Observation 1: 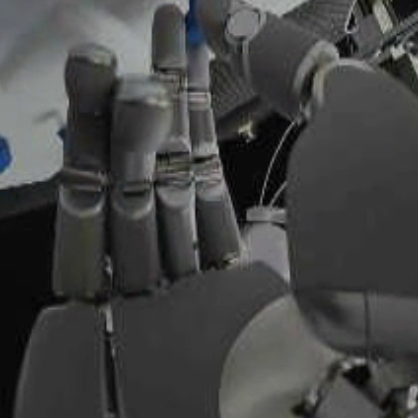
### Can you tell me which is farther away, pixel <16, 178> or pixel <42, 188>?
pixel <42, 188>

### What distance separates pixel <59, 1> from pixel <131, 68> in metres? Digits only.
0.080

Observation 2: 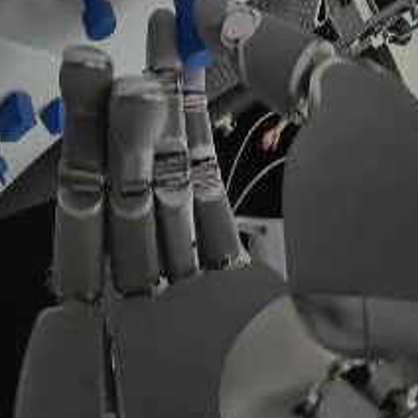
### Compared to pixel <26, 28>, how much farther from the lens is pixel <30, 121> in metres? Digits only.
0.039

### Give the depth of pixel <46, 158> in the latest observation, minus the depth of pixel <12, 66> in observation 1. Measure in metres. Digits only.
0.185

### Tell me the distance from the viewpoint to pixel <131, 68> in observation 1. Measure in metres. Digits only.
0.165

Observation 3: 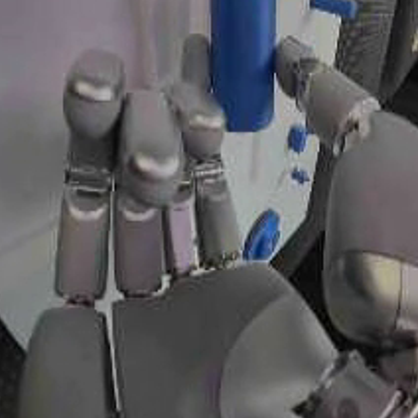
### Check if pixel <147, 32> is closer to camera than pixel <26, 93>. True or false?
False

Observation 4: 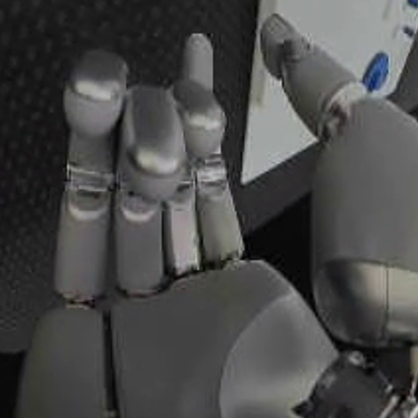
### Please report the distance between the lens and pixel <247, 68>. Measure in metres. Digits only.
0.218

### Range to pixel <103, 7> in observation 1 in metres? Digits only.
0.103

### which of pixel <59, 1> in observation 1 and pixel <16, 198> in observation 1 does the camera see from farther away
pixel <16, 198> in observation 1

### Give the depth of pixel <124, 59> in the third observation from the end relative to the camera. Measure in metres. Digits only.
0.181

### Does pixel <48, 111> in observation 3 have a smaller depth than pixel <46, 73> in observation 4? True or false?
True

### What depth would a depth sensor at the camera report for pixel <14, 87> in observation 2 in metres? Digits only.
0.123

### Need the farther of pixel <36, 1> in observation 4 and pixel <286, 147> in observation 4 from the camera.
pixel <286, 147> in observation 4

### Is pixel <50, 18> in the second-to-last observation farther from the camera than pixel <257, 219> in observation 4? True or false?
False

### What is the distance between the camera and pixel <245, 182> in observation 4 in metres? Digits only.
0.340

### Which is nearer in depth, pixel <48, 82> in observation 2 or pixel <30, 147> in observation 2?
pixel <48, 82> in observation 2

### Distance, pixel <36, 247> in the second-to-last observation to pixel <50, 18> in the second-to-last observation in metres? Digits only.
0.103

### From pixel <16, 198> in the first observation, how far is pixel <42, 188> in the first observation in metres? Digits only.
0.039

